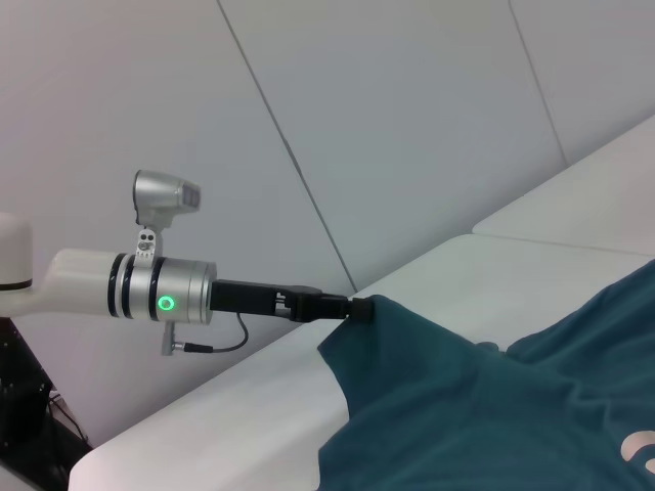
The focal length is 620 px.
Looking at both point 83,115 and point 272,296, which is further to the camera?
point 83,115

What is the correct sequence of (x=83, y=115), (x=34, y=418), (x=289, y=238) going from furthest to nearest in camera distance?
(x=34, y=418) → (x=289, y=238) → (x=83, y=115)

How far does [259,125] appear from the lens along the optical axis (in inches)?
31.93

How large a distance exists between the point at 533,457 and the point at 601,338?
5.31 inches

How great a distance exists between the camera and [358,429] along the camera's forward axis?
1.646ft

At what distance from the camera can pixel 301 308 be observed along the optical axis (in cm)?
54.2

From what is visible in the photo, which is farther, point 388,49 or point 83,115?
point 388,49

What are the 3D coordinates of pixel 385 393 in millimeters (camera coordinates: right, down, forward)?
(45, 126, 538)

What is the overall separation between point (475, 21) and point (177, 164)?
1.516 ft

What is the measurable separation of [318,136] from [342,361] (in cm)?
36.5

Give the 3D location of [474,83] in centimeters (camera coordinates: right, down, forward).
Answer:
(20.3, -23.8, 89.9)

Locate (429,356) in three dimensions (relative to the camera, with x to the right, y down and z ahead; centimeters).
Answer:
(8.0, 9.0, 51.7)

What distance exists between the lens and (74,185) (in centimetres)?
74.7

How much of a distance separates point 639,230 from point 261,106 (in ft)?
1.540

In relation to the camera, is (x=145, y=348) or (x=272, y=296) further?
(x=145, y=348)

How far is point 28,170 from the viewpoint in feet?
2.385

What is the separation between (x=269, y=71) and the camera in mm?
805

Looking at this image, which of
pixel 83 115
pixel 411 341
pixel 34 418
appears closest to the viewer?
pixel 411 341

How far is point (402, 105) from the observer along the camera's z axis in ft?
2.856

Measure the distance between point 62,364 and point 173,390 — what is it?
5.47 inches

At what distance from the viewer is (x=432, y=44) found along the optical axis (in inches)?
34.25

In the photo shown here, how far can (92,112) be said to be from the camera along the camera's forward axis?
2.432ft

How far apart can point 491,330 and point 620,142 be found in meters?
0.516
